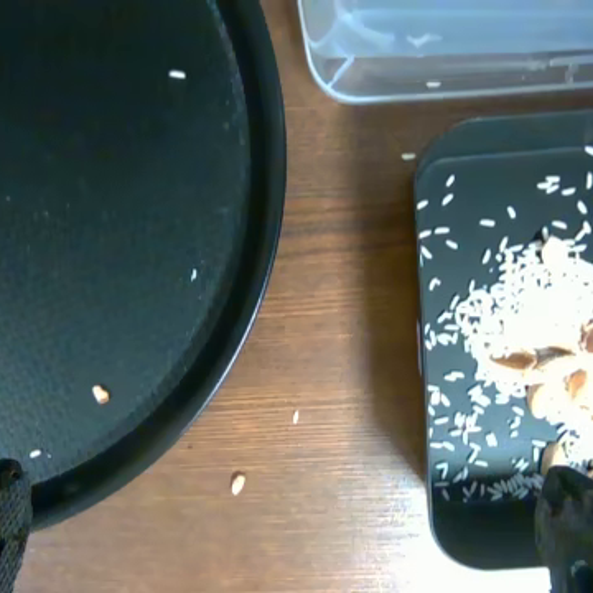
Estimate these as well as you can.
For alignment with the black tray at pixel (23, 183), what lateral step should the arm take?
12 cm to the left
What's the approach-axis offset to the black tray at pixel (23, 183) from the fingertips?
Approx. 18 cm
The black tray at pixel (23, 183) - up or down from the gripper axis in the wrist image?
Up
